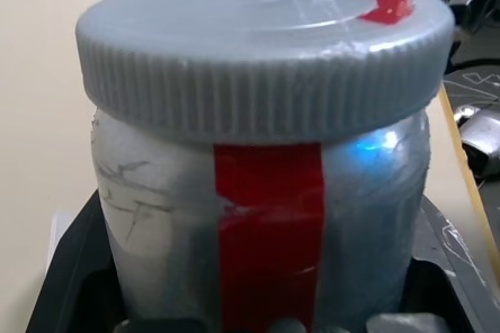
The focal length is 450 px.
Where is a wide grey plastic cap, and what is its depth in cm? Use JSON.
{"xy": [274, 56], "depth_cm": 5.4}
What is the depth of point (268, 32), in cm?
6.0
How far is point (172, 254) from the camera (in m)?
0.069
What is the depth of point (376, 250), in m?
0.069
